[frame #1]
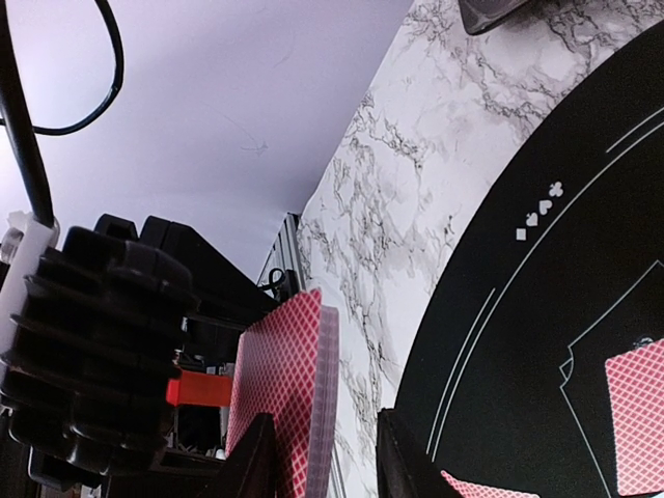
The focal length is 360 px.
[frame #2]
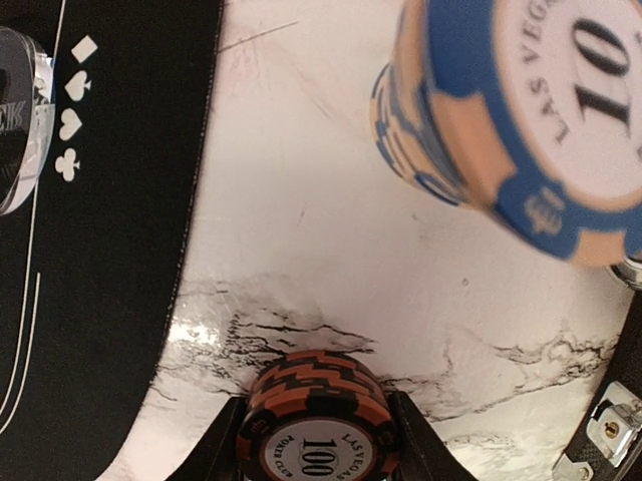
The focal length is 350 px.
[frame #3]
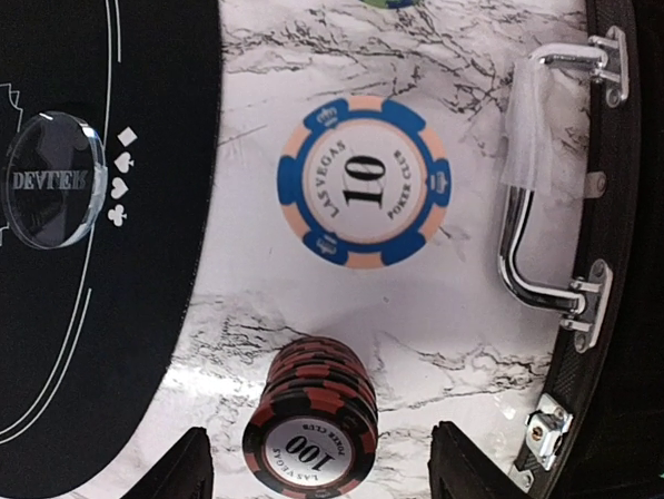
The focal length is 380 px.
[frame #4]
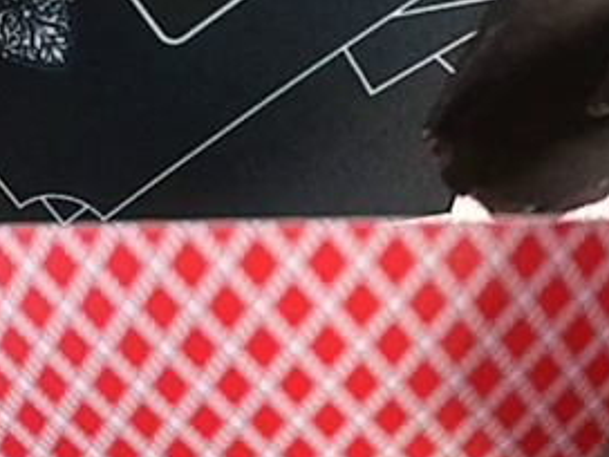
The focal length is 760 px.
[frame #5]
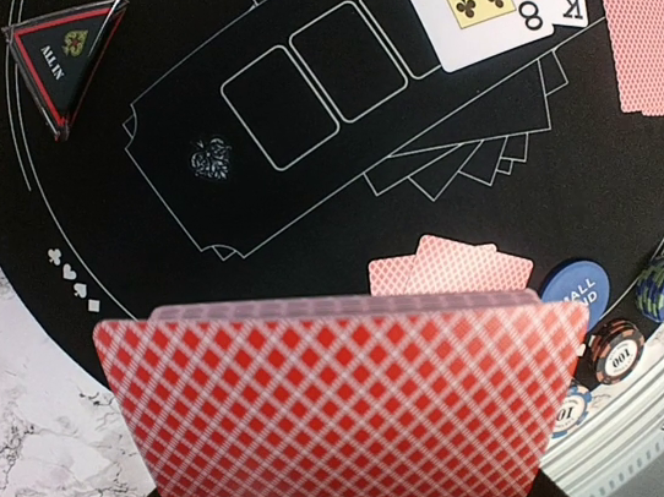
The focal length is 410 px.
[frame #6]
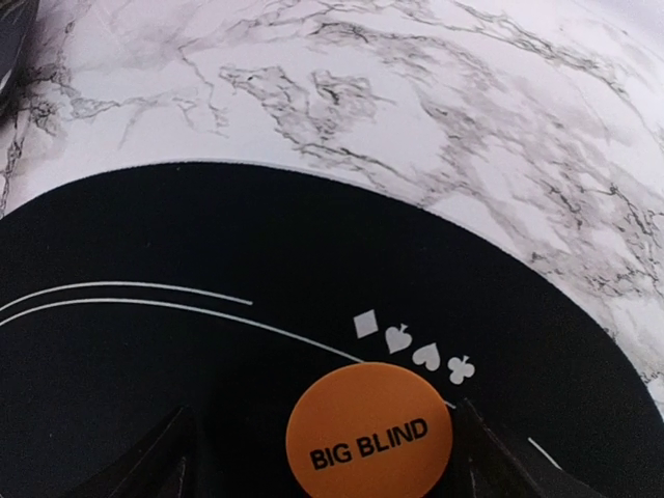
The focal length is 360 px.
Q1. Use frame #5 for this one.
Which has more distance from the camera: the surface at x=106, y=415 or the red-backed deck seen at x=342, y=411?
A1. the surface at x=106, y=415

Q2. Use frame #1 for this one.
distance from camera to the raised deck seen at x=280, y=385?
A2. approx. 10.1 centimetres

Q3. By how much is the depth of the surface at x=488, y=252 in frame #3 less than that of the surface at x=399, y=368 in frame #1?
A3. 11.3 centimetres

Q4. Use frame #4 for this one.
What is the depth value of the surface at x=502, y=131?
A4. approx. 6.8 centimetres

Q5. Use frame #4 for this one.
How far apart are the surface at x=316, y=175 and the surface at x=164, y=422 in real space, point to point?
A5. approx. 12.1 centimetres

